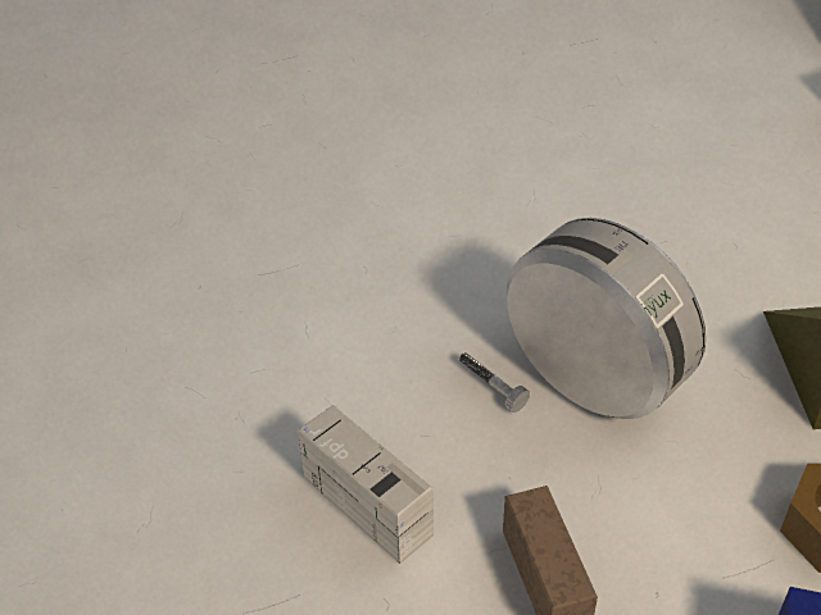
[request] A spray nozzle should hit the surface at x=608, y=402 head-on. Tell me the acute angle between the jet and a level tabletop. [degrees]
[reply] 0
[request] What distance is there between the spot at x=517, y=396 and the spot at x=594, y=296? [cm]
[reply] 6.8
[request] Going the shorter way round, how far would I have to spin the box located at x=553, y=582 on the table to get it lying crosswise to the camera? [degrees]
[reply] 74
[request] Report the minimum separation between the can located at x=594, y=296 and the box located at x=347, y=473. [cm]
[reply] 9.0
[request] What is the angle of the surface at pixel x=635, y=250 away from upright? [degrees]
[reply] 80
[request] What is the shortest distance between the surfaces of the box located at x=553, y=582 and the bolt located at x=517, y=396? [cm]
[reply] 5.6
